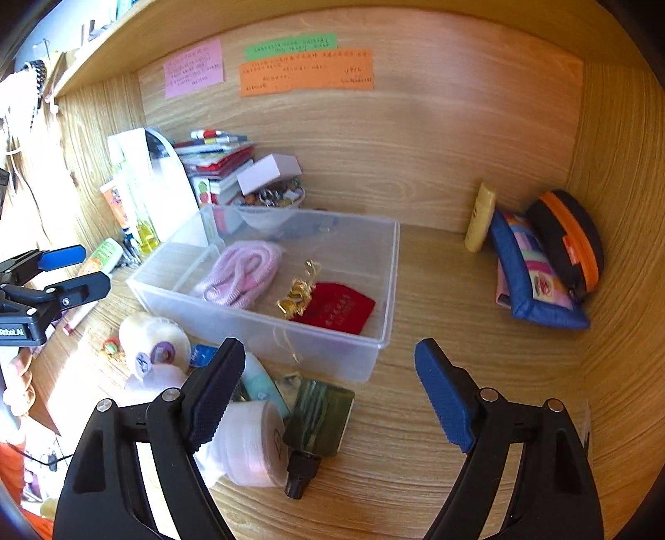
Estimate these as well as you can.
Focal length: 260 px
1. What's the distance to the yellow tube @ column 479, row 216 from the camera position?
Approximately 30.3 cm
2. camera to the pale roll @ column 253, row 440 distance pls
Approximately 12.1 cm
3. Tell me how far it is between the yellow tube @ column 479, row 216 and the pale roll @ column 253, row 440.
Approximately 35.6 cm
